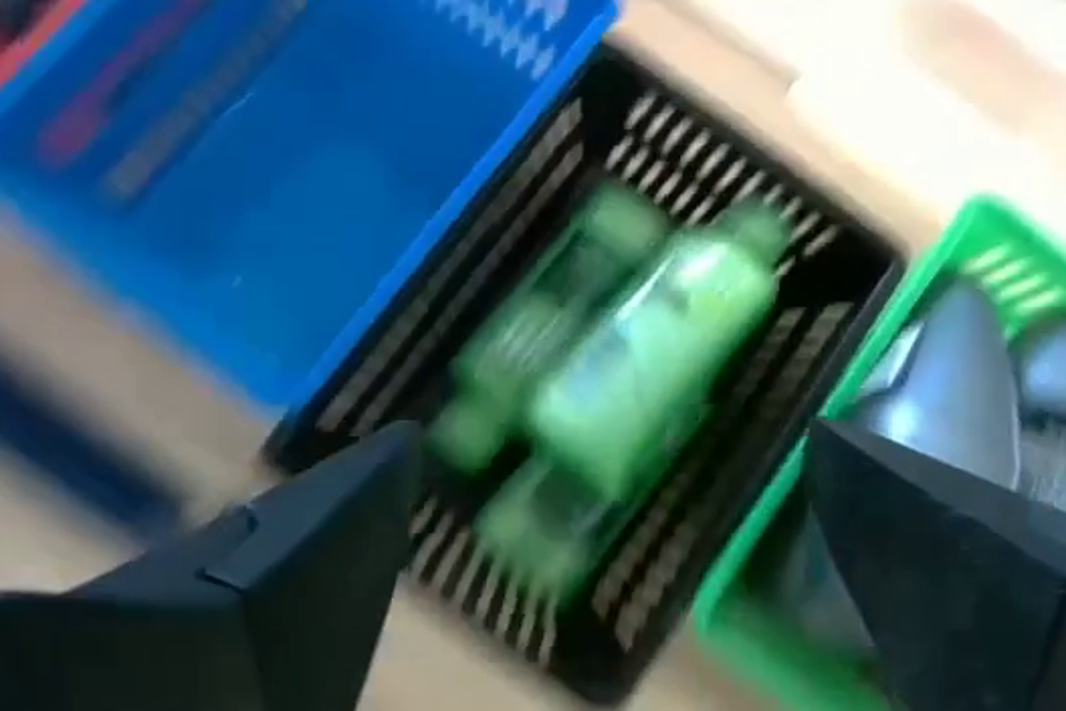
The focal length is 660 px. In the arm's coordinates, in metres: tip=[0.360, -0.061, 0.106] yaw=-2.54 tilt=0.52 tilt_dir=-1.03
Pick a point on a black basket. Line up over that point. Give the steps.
Black basket: at (590, 449)
Going straight down, the gripper lands at: (593, 457)
Offset right in the image ≈ -0.001 m
Offset up in the image ≈ 0.003 m
Image right, in the arm's axes = (cos(yaw), sin(yaw)) = (cos(-2.54), sin(-2.54)) = (-0.824, -0.566)
Image up, in the arm's axes = (-sin(yaw), cos(yaw)) = (0.566, -0.824)
Move = offset right · image right + offset up · image up = -0.001 · (-0.824, -0.566) + 0.003 · (0.566, -0.824) = (0.003, -0.002) m
Target = tip + move = (0.360, -0.061) + (0.003, -0.002) = (0.363, -0.063) m
Distance to move = √(0.003² + (-0.002)²) = 0.004 m
Lined up to begin with (within 0.02 m)? 0.004 < 0.02, so yes
